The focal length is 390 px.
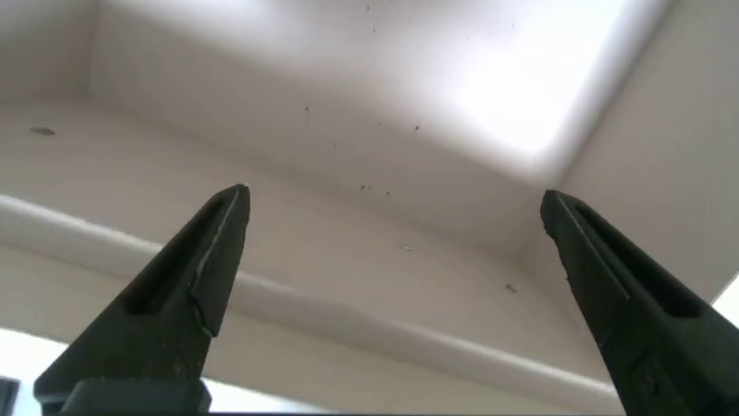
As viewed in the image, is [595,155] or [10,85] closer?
[10,85]

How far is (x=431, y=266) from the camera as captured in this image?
0.714 feet

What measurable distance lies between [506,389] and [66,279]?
0.169m

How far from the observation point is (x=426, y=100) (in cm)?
26.4

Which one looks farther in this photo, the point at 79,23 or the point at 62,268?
the point at 79,23

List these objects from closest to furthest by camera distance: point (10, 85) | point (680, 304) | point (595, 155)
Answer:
point (680, 304) → point (10, 85) → point (595, 155)

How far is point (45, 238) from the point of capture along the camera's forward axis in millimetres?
126

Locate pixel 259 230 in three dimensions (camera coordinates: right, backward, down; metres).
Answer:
(-0.050, -0.176, 0.010)

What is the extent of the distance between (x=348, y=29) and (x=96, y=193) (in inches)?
6.70

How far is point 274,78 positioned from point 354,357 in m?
0.184

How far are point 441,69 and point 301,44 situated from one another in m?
0.092

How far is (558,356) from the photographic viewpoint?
18.1 cm

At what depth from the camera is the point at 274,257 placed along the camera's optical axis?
15.9cm

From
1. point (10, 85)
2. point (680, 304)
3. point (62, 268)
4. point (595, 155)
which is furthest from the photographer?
point (595, 155)

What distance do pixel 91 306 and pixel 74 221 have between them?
0.108 ft

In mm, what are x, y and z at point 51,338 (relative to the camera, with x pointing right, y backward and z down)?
(-87, -104, 36)

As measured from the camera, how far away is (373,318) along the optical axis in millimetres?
151

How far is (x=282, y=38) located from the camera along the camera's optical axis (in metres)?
0.242

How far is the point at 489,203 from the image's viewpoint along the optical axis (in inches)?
11.50

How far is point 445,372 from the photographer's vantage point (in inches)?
6.15

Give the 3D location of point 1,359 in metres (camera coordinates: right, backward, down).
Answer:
(-0.099, -0.103, 0.041)

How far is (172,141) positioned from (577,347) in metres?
0.253

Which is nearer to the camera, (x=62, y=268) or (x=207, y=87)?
(x=62, y=268)
